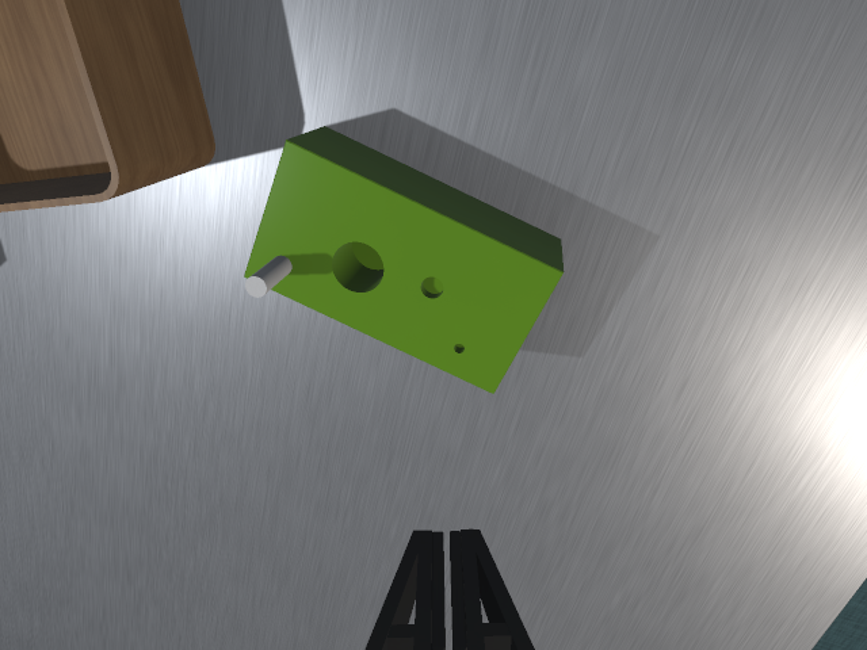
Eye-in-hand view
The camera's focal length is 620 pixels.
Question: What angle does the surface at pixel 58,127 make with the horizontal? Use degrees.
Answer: Approximately 0 degrees

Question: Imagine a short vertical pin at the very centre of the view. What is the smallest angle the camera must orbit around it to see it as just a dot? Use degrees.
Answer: Approximately 26 degrees

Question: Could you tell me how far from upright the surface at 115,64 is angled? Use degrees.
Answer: Approximately 0 degrees

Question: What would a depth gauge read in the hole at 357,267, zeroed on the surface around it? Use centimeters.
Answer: Approximately 3 centimetres

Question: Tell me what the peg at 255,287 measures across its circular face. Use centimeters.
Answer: Approximately 1 centimetre

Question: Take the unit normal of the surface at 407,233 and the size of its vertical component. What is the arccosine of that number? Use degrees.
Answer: Approximately 0 degrees

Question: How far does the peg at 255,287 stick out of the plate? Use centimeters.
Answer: Approximately 3 centimetres

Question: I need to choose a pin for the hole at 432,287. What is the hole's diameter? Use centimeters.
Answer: Approximately 1 centimetre

